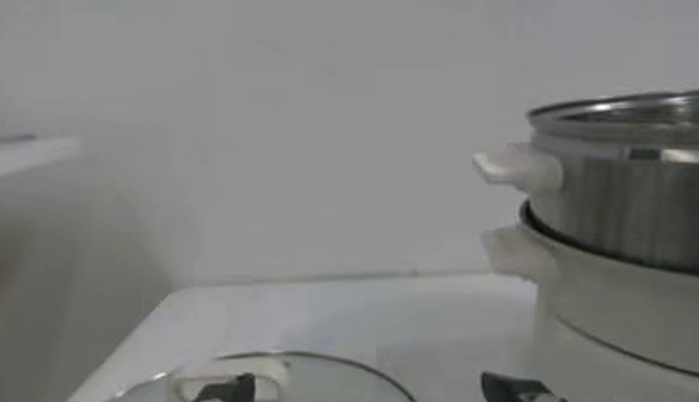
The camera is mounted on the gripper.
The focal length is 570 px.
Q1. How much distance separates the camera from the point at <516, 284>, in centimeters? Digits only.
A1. 67.7

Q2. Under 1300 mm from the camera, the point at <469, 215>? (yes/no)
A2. Yes

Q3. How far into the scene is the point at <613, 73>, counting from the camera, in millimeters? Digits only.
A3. 670

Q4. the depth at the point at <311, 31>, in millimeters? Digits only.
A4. 681

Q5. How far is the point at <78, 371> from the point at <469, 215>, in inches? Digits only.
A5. 23.3

